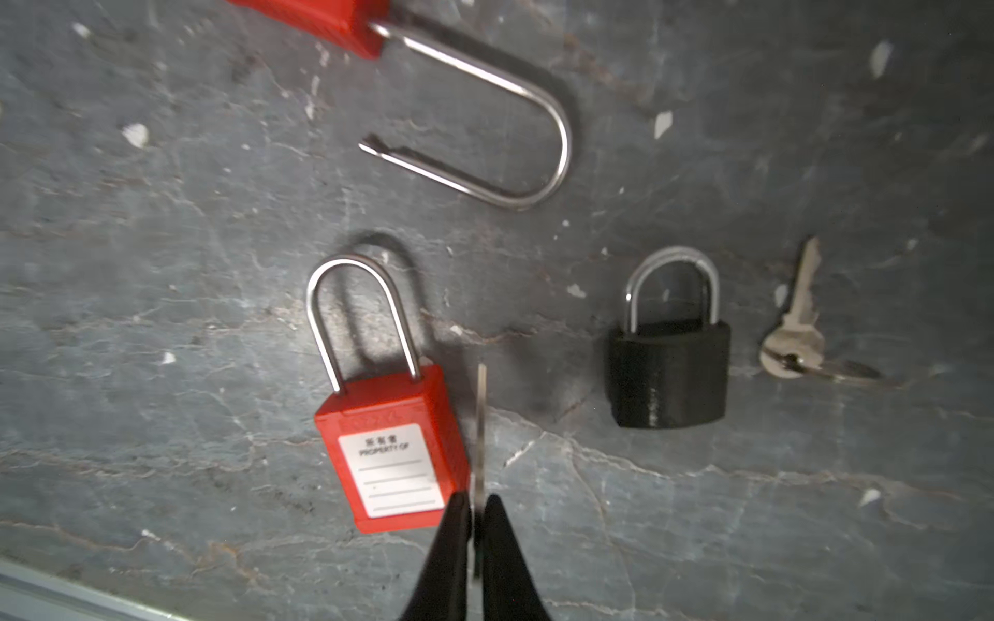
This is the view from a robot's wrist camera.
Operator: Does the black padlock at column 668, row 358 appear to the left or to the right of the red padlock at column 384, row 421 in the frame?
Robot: right
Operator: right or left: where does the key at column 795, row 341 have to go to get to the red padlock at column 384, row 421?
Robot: left
